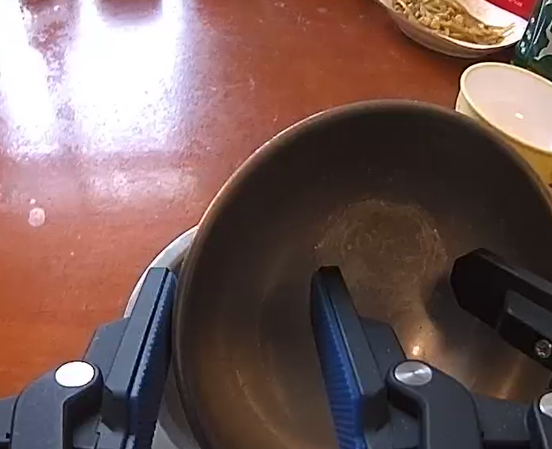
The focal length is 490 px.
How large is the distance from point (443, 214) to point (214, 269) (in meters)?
0.076

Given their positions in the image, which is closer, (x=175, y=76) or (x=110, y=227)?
(x=110, y=227)

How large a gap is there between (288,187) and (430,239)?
0.052 meters

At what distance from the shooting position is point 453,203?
0.149 metres

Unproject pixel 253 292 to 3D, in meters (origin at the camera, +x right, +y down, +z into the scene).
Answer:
(-0.006, 0.019, 0.135)

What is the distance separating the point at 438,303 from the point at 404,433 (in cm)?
8.3

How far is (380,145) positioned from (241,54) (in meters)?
0.299

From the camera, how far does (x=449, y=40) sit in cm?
40.3

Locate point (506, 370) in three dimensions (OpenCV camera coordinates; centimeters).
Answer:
(7.2, 4.8, 13.8)

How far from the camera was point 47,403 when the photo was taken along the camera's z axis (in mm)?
73

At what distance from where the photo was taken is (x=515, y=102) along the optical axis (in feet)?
1.158

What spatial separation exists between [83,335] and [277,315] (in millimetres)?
124

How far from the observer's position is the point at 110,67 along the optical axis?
371 mm

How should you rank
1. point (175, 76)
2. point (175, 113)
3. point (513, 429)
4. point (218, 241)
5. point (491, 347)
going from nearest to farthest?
point (513, 429), point (218, 241), point (491, 347), point (175, 113), point (175, 76)

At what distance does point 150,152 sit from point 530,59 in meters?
0.357

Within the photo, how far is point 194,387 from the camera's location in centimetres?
11.1

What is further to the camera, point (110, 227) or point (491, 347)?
point (110, 227)

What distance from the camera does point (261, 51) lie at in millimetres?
413

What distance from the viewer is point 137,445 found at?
0.252 feet

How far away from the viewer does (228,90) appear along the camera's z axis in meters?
0.365

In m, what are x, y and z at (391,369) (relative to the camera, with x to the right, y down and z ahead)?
(0.021, 0.027, 0.086)

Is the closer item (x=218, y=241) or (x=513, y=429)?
(x=513, y=429)

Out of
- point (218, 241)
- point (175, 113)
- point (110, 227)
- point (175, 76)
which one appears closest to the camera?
point (218, 241)
